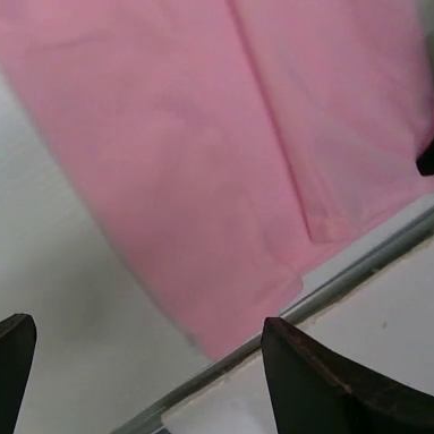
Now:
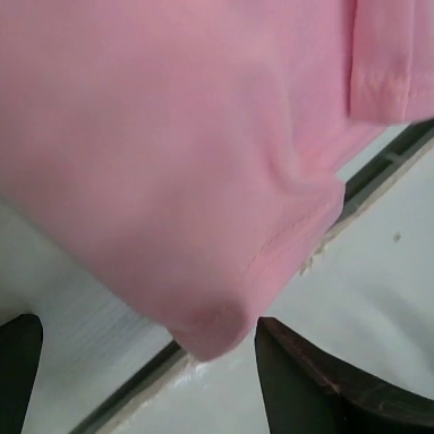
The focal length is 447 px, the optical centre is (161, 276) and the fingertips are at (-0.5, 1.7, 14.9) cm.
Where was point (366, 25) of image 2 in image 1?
[303, 193]
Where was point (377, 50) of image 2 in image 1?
[313, 205]
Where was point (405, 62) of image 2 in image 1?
[327, 211]
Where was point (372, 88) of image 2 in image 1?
[317, 225]
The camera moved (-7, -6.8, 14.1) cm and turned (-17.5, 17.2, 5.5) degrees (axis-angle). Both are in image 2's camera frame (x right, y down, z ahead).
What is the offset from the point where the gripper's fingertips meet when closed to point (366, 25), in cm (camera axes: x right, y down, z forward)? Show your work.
Match in image 1: (303, 193)
Lens distortion: small
Without the rotation = (303, 193) rotated by (17.5, -17.2, -5.5) degrees = (155, 37)
Shift in x = 155 − 366 = -211 px
Pixels from centre = 155 − 161 = -6 px
Depth = (focal length × move right − pixels from centre × move ahead) ÷ shift = (447 × (-7) − (-6) × 14.1) ÷ (-211) = (-3129 − (-84.6)) ÷ (-211) = -3044.4 ÷ (-211) = 14.4 cm
Right of the camera ≈ 6.8 cm
Down from the camera ≈ -8.2 cm
From the fingertips = (right, down, depth) − fingertips = (6.8, -8.2, 14.4) − (-0.5, 1.7, 14.9) = (7.3, -9.9, -0.5) cm
If I closed now, would that point be between the fingertips? no
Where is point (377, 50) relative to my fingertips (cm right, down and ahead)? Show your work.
Match in image 1: (313, 205)
Lens distortion: small
Without the rotation = (313, 205) rotated by (17.5, -17.2, -5.5) degrees = (166, 52)
Shift in x = 166 − 377 = -211 px
Pixels from centre = 166 − 161 = 5 px
Depth = (focal length × move right − pixels from centre × move ahead) ÷ shift = (447 × (-7) − 5 × 14.1) ÷ (-211) = (-3129 − 70.5) ÷ (-211) = -3199.5 ÷ (-211) = 15.2 cm
Right of the camera ≈ 7.5 cm
Down from the camera ≈ -7.8 cm
From the fingertips = (right, down, depth) − fingertips = (7.5, -7.8, 15.2) − (-0.5, 1.7, 14.9) = (8.0, -9.5, 0.3) cm
If I closed now, would that point be between the fingertips? no
